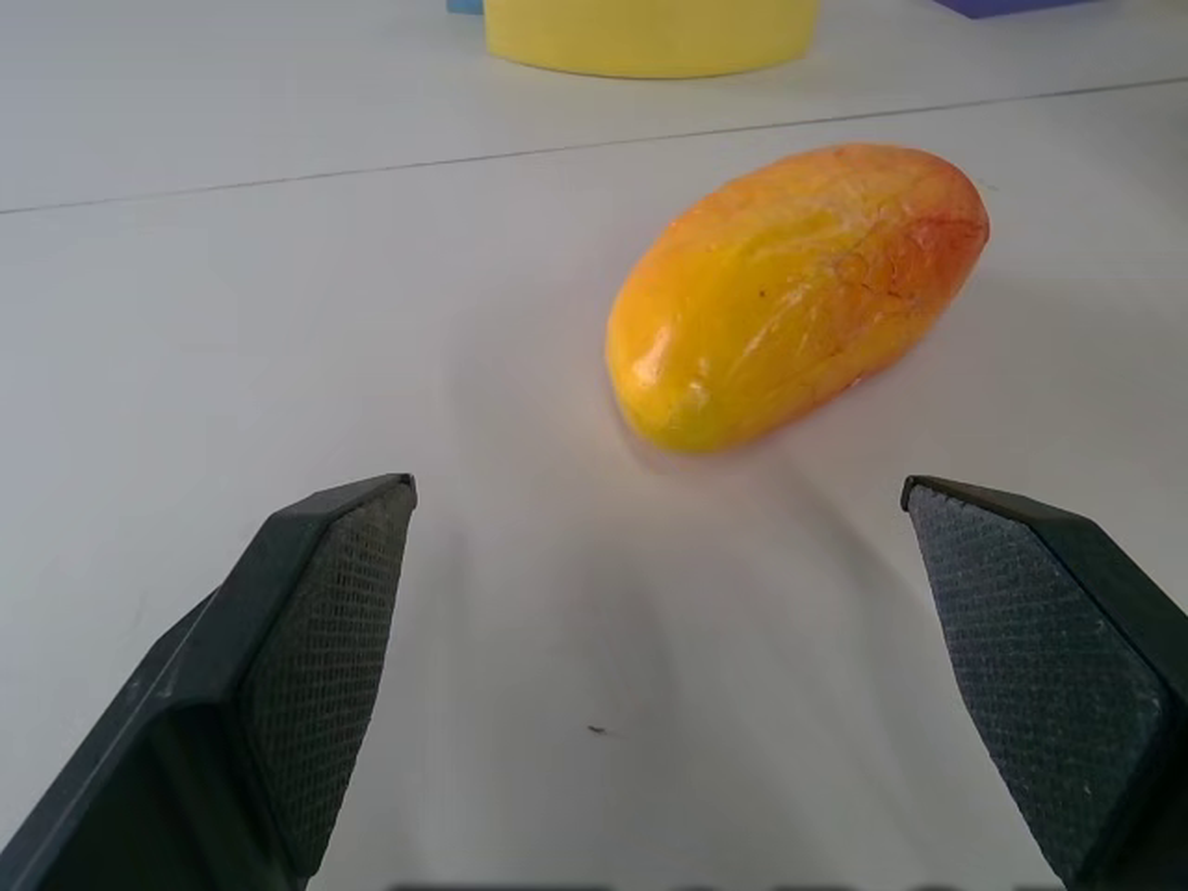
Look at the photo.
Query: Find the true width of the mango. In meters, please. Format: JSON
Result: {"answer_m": 0.050}
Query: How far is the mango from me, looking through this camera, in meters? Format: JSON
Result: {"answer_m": 0.134}
